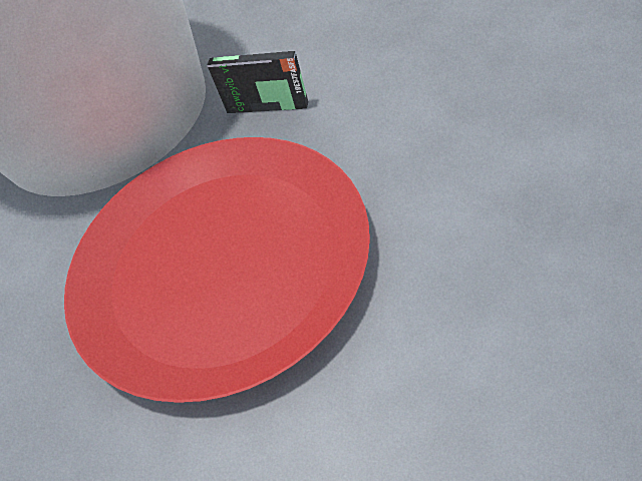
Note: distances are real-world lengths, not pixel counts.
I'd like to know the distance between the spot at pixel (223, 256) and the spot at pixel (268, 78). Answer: 134 mm
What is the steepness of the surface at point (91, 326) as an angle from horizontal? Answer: 31°
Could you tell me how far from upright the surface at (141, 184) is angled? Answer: 57°
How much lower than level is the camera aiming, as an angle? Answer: 53°
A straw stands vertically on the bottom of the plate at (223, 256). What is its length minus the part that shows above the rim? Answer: 13 mm
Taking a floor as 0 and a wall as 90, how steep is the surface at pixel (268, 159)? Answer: 30°
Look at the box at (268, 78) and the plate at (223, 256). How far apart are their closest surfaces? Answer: 44 mm
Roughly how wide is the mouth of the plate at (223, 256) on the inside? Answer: 178 mm
